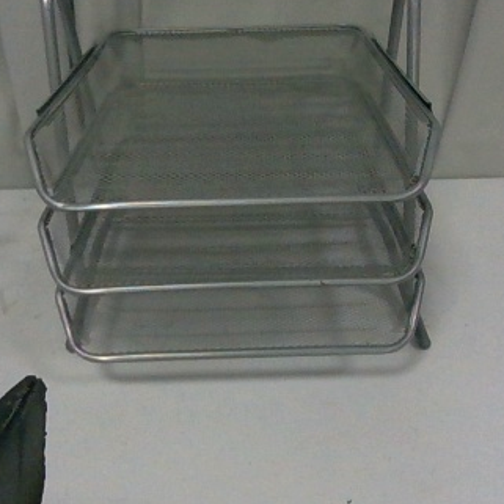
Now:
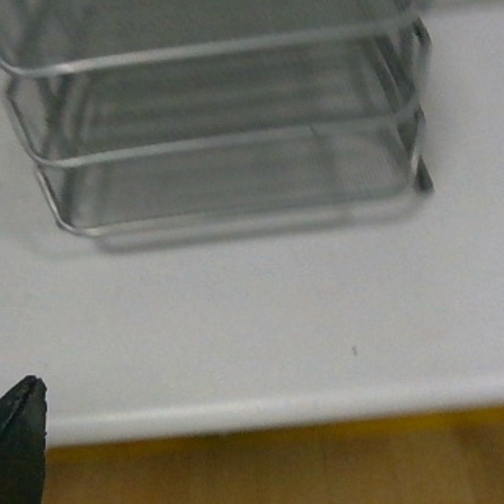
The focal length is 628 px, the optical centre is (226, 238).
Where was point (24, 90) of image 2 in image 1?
[55, 219]
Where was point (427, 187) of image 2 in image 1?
[425, 344]
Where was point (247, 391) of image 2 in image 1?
out of view
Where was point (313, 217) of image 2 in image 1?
[314, 363]
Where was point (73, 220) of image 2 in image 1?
[83, 345]
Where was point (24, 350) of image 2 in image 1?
hidden
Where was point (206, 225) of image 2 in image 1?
[210, 361]
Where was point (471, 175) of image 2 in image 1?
[466, 335]
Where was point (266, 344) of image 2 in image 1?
[261, 487]
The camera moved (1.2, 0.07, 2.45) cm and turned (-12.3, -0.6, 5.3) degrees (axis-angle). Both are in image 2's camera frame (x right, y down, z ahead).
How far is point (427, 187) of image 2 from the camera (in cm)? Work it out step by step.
Same point in image 1: (425, 344)
Lens distortion: small
With the camera's turn undone = (425, 344) rotated by (12.3, 0.6, -5.3) degrees = (433, 190)
Parallax in x = 433 − 427 = 6 px, too small to triangulate
Depth ≈ 47.7 cm
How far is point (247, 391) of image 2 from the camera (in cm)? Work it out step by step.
Same point in image 1: out of view, so can't triangulate
Depth ≈ 36.7 cm
